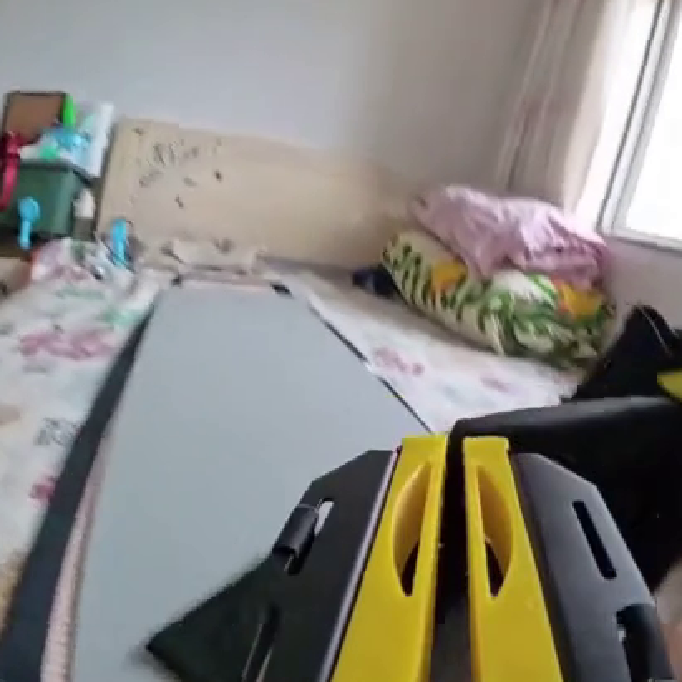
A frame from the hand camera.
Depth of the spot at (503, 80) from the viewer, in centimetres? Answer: 282.3 centimetres or so.
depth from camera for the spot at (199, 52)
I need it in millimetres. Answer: About 2439 millimetres.
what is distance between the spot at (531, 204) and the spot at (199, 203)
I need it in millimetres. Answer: roughly 1761 millimetres
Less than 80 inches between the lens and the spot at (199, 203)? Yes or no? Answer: No.
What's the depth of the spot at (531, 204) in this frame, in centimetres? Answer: Maybe 195.4 centimetres.
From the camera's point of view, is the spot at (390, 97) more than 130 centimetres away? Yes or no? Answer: Yes.
